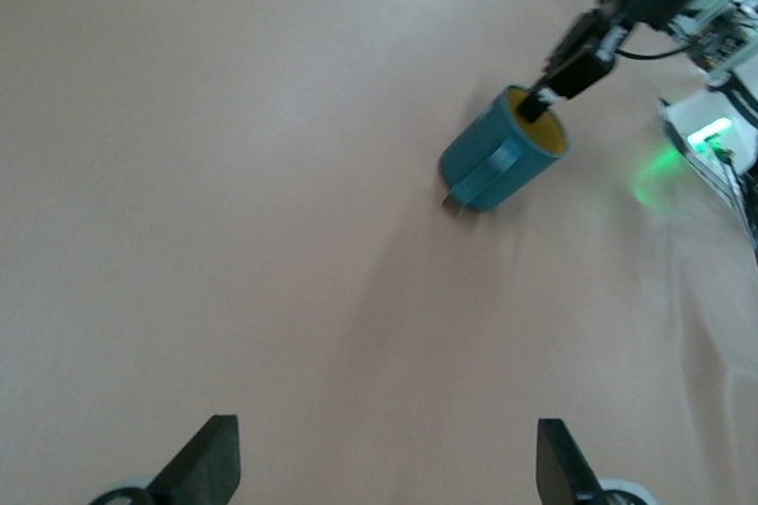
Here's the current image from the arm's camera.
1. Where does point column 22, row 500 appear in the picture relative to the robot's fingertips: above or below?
below
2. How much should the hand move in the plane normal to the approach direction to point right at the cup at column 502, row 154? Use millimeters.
78 mm to the right / 109 mm up
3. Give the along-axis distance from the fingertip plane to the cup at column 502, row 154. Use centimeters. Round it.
27 cm
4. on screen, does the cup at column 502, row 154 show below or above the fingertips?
above
